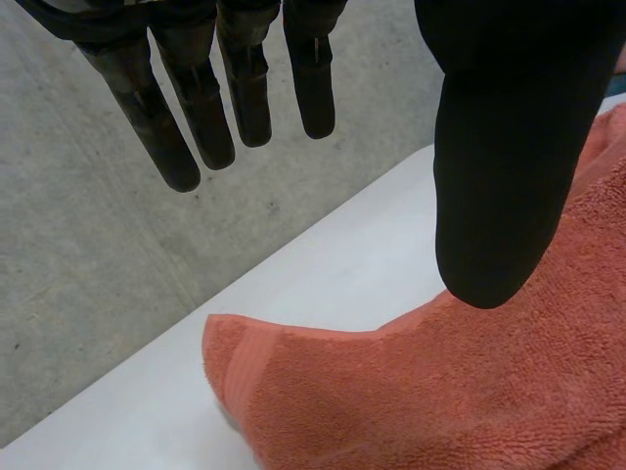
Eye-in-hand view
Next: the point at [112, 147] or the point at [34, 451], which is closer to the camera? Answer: The point at [34, 451].
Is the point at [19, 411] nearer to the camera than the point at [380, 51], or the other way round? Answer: The point at [19, 411].
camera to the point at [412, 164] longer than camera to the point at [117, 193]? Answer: Yes.
